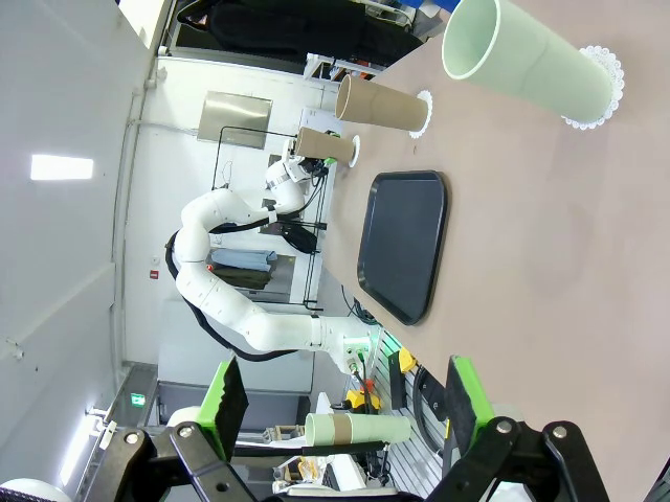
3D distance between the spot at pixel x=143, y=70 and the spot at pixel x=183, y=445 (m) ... 4.31
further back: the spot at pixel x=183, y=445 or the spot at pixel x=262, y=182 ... spot at pixel x=262, y=182
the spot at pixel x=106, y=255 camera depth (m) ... 3.41
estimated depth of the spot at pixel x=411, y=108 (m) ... 0.64
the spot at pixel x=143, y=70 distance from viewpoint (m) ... 3.33
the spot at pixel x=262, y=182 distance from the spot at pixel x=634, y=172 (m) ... 4.12
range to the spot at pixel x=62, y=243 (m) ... 2.40
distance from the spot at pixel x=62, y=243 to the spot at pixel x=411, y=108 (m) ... 2.85
